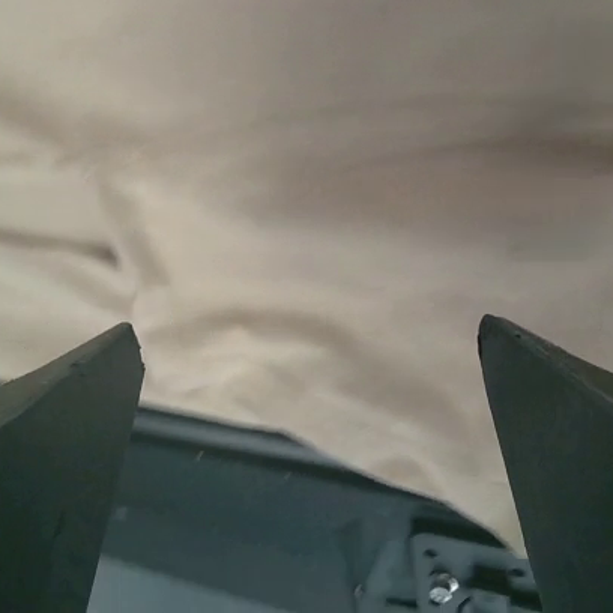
fingers to the beige cloth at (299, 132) how far
Measure in centimetres. Number only.

9.7

